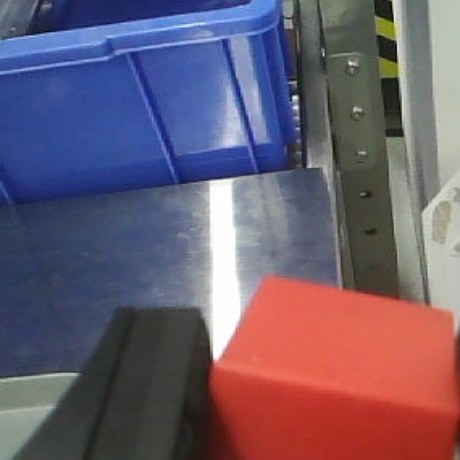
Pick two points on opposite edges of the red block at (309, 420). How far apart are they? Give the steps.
Physical span ≈ 2.9 cm
Edges: (213, 415), (456, 429)
Apparent span = sqrt((456 - 213)^2 + (429 - 415)^2) = 243 px
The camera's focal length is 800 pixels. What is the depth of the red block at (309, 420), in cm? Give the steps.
Distance from the camera = focal length * physical span / apparent span = 800 * 2.9 / 243 = 9.5 cm
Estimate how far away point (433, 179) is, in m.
0.93
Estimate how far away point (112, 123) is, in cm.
59.6
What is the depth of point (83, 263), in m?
0.56
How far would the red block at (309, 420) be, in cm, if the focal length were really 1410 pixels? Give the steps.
Distance from the camera = focal length * physical span / apparent span = 1410 * 2.9 / 243 = 16.8 cm
